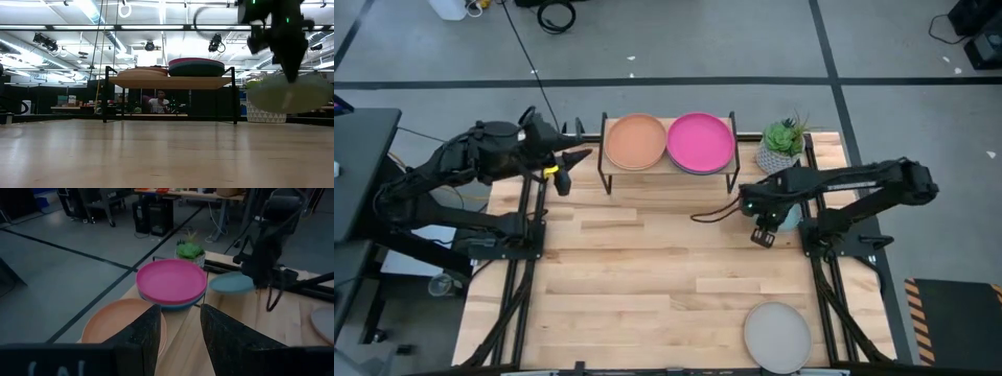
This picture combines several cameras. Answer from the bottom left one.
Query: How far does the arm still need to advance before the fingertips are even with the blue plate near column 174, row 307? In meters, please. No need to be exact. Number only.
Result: 0.27
